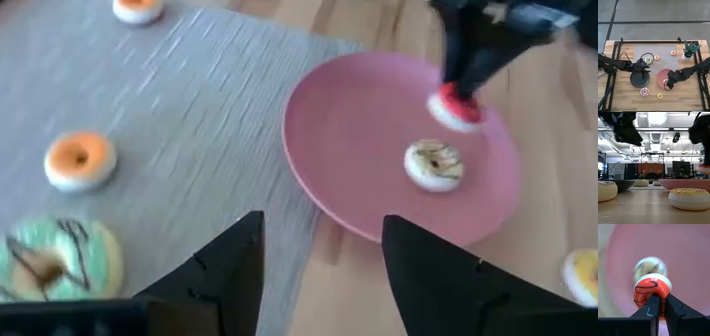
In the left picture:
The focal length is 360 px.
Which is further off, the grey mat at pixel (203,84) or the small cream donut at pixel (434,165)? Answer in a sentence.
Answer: Checking the grey mat at pixel (203,84) against the small cream donut at pixel (434,165), the farther from the camera turns out to be the grey mat.
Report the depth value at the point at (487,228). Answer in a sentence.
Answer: The picture puts the point at (487,228) at a depth of 27.8 cm.
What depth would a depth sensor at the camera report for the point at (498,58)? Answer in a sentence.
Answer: The picture puts the point at (498,58) at a depth of 24.7 cm.
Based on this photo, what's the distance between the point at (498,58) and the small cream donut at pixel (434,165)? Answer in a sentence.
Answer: The direct distance between the point at (498,58) and the small cream donut at pixel (434,165) works out to 9.0 cm.
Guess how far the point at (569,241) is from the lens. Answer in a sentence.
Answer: The estimated depth of the point at (569,241) from the camera is 29.6 cm.
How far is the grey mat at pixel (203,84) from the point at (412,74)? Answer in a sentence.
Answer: The direct distance between the grey mat at pixel (203,84) and the point at (412,74) works out to 20.3 cm.
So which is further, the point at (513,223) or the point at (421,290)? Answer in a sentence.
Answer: From the camera's viewpoint, the farther of the point at (513,223) and the point at (421,290) is the point at (513,223).
